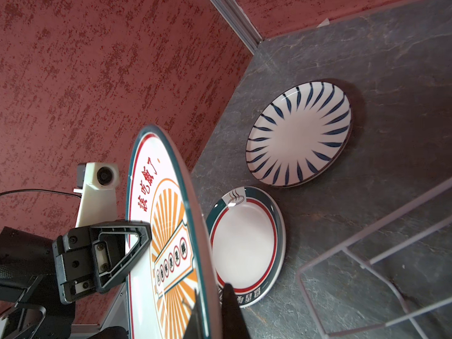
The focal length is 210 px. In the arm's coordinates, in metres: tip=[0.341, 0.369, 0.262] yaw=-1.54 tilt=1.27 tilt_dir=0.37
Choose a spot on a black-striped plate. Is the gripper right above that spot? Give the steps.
Black-striped plate: pixel (298, 134)
Spot straight below the gripper: (373, 325)
Offset right in the picture ≈ -0.001 m
Offset up in the picture ≈ 0.275 m
Picture right, in the arm's axes = (cos(yaw), sin(yaw)) = (cos(-1.54), sin(-1.54)) = (0.031, -1.000)
Picture up, in the arm's axes = (-sin(yaw), cos(yaw)) = (1.000, 0.031)
Move = offset right × picture right + offset up × picture up = -0.001 × (0.031, -1.000) + 0.275 × (1.000, 0.031) = (0.275, 0.010) m
Target = tip + move = (0.341, 0.369) + (0.275, 0.010) = (0.616, 0.379) m
Length of the move = √(0.275² + 0.010²) = 0.275 m
Lined up (within 0.02 m)? 0.275 ≥ 0.02, so no
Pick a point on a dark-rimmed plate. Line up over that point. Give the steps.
Dark-rimmed plate: pixel (246, 246)
Spot straight below the gripper: (373, 325)
Offset right in the picture ≈ -0.148 m
Offset up in the picture ≈ 0.120 m
Picture right, in the arm's axes = (cos(yaw), sin(yaw)) = (cos(-1.54), sin(-1.54)) = (0.031, -1.000)
Picture up, in the arm's axes = (-sin(yaw), cos(yaw)) = (1.000, 0.031)
Move = offset right × picture right + offset up × picture up = -0.148 × (0.031, -1.000) + 0.120 × (1.000, 0.031) = (0.115, 0.152) m
Target = tip + move = (0.341, 0.369) + (0.115, 0.152) = (0.456, 0.521) m
Length of the move = √(0.115² + 0.152²) = 0.191 m
Lined up before the move (within 0.02 m)? 0.191 ≥ 0.02, so no
